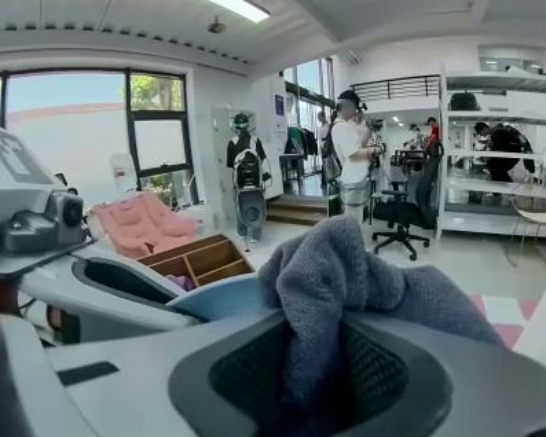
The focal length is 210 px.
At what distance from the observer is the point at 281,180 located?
13.023 ft

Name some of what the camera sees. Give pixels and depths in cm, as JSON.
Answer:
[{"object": "dark grey cloth", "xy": [322, 274], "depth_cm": 8.5}]

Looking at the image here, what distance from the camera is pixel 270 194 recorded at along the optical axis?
382.8 cm

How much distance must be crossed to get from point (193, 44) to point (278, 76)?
83.86 inches

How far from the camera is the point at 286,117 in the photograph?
4.514m

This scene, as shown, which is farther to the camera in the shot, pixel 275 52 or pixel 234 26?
pixel 275 52

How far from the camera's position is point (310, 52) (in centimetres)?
267.5

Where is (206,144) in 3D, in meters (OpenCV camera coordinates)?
(-1.074, -1.147, 3.218)

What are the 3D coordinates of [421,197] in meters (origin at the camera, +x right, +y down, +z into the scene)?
(1.342, -0.187, 1.579)

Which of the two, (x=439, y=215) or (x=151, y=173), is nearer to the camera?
(x=439, y=215)

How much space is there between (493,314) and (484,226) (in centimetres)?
245.0

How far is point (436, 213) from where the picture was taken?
6.009 ft

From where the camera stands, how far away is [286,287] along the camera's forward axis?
8.9 centimetres

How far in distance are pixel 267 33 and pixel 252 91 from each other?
128.6 centimetres

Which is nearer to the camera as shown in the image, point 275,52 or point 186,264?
point 186,264

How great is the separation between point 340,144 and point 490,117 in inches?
68.55

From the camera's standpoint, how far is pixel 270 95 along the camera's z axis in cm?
406.9

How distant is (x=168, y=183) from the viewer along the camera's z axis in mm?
3213
